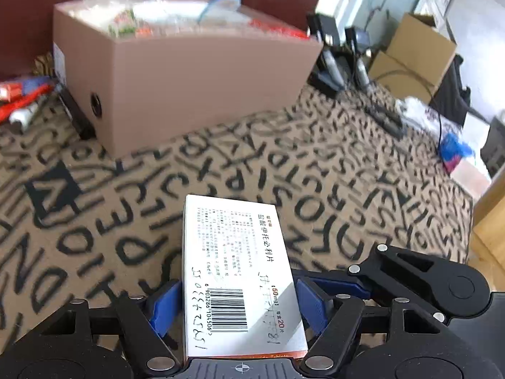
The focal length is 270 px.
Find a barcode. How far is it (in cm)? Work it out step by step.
Pixel: (229, 311)
Edges: (210, 311), (245, 309)
Span in pixels = sqrt((245 - 210)^2 + (311 - 309)^2) = 35 px
True span ≈ 1.8 cm
Distance = focal length * true span / span in pixels = 270 * 1.8 / 35 = 13.9 cm
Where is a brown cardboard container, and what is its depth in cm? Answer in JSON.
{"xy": [186, 72], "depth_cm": 20.7}
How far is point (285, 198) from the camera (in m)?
0.251
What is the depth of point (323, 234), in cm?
23.2
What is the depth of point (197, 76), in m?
0.221
